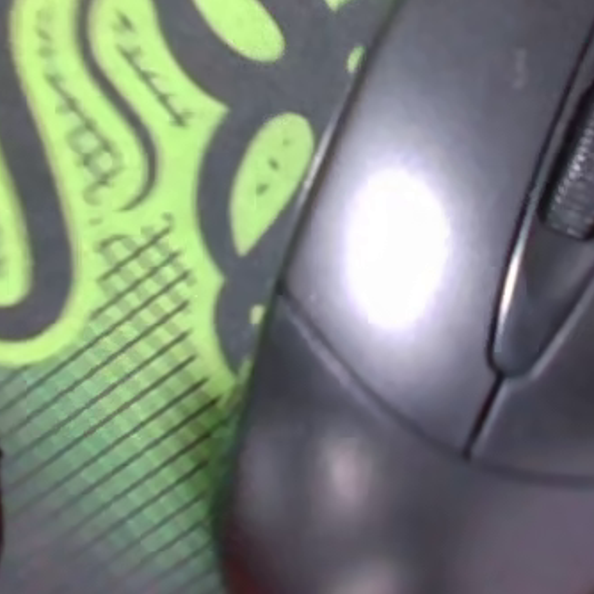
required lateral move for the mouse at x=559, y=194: right
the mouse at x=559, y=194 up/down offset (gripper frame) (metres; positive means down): -0.025
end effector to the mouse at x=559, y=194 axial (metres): 0.013
